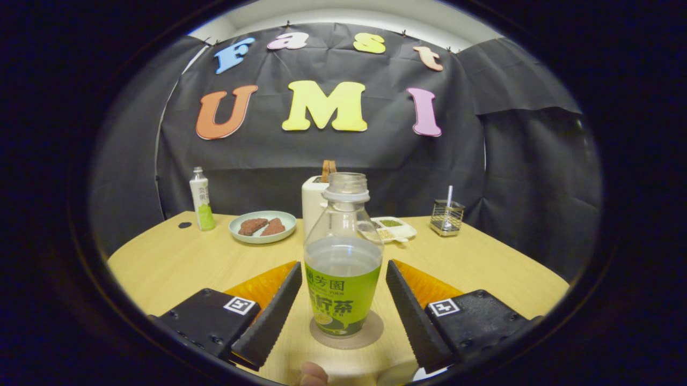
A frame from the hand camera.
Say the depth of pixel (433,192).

0.741m.

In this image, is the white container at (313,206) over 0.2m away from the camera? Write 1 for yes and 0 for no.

1

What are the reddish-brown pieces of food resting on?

They are resting on a pale round plate.

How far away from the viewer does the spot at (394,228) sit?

0.487m.

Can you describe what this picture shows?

A fisheye view shows two gripper fingers around an open green-labelled bottle on a wooden table, with other items behind it and colourful letters on a black backdrop.

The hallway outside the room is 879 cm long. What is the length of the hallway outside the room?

The hallway outside the room is 879 cm long.

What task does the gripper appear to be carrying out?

The gripper seems to be about to grasp or release an open bottle on the table.

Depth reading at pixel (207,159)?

0.541m.

